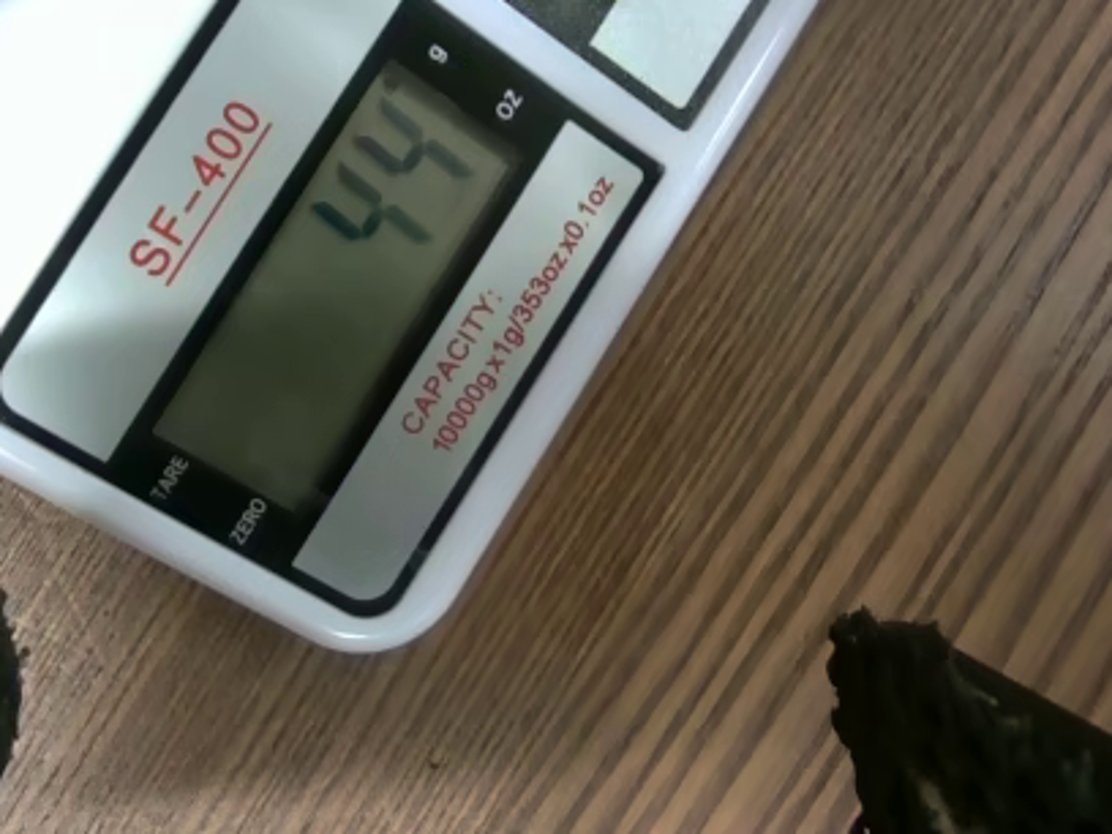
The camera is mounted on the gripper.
Sharing only one half of the picture, right or left, which half would mostly leave out the display?

right

Which way, left or right, is the wrong direction to pan the camera to centre the scale at (208, 208)?

right

If you counted objects on each side of the photo's vertical midline, which side's count, left or right, would leave out the display?

right

